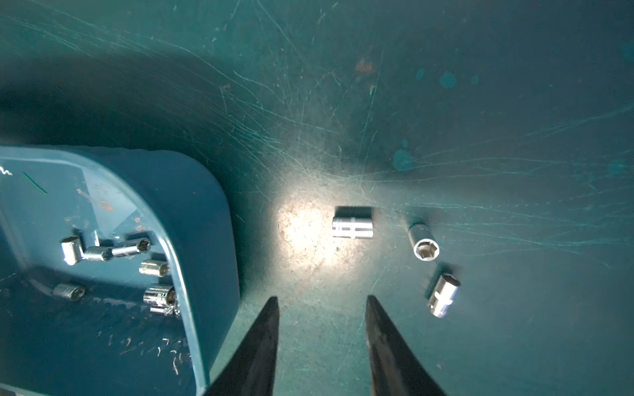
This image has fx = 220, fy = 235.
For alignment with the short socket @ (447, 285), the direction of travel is right.
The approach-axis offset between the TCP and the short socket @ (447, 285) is 4 centimeters.
